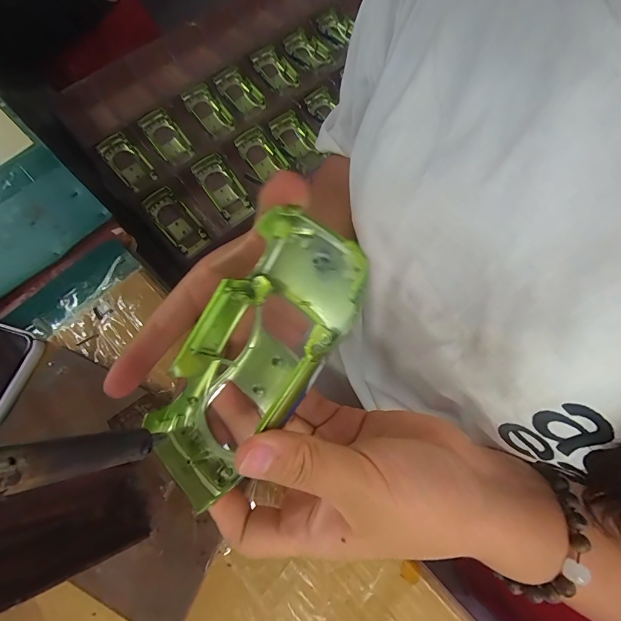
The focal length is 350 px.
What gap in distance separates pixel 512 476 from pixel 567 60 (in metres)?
0.183

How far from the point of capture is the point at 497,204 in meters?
0.168

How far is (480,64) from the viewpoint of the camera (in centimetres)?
16.6

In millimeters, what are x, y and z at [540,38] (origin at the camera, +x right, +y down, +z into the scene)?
(95, -113, 146)

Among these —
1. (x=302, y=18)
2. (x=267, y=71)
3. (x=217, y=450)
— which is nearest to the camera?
(x=217, y=450)

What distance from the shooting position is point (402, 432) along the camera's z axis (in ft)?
0.577

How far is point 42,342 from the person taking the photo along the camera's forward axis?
0.771ft

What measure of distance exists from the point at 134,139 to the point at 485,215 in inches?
25.03

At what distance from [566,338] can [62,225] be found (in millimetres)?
341

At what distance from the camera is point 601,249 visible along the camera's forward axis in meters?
0.141

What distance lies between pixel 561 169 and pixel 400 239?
8.3 cm

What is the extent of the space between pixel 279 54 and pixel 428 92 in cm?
61.5

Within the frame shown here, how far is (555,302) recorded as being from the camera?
155 mm

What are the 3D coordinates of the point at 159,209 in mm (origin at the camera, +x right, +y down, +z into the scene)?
(-238, -160, 553)

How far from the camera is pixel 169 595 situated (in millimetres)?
179

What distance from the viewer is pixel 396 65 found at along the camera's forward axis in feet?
0.697

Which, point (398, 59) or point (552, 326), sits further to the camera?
point (398, 59)

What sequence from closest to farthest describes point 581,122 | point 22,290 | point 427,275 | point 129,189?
point 581,122
point 427,275
point 22,290
point 129,189

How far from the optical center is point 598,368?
144mm

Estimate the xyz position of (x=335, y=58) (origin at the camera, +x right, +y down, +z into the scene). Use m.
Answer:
(0.045, -0.468, 0.652)

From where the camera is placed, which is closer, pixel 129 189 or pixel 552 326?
pixel 552 326

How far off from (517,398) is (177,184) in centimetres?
54.8

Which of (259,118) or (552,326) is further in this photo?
(259,118)
